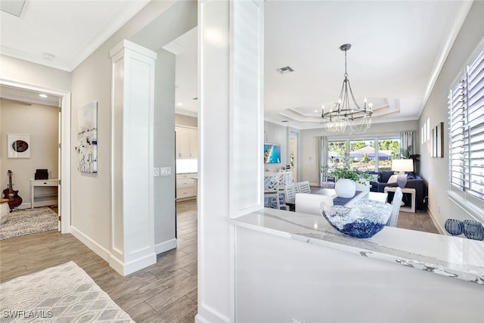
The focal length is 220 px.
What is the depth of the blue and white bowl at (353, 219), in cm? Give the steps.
Opposite edges: (321, 213), (391, 213)
Actual size ≈ 31.9 cm
Size in the image = 391 - 321 = 70 px
Distance = focal length · actual size / size in the image = 220 · 31.9 / 70 = 100.3 cm
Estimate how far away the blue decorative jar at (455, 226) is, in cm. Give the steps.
Opposite edges: (444, 227), (463, 227)
Actual size ≈ 9.5 cm
Size in the image = 463 - 444 = 19 px
Distance = focal length · actual size / size in the image = 220 · 9.5 / 19 = 110.0 cm
